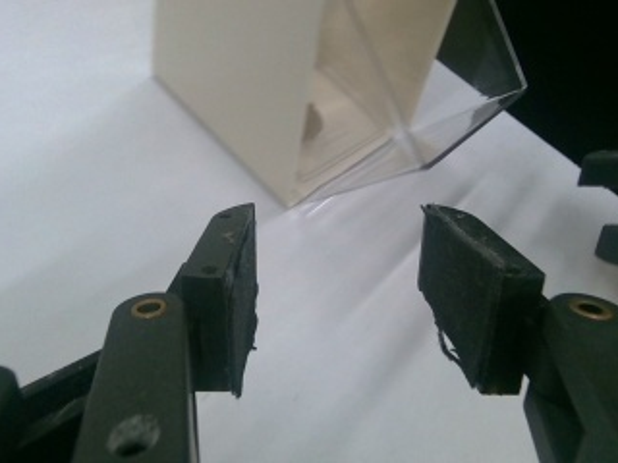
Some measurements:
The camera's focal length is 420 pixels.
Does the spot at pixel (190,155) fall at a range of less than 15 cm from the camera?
No

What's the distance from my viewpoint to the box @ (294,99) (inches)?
7.5 in

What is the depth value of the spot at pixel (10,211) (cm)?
18.5 cm

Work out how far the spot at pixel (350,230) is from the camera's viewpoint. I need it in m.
0.244 m

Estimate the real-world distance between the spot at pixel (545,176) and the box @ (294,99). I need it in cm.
25.1 cm

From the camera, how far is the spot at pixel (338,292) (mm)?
217 mm

